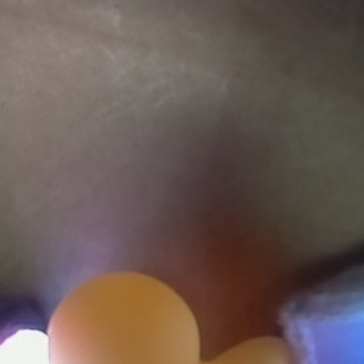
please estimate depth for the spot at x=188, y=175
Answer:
Approximately 8cm.
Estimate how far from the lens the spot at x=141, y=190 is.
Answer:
Approximately 8cm.
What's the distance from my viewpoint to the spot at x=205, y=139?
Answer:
Approximately 8cm.
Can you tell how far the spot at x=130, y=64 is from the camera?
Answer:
Approximately 8cm.
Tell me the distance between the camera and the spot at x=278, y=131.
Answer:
Approximately 8cm.
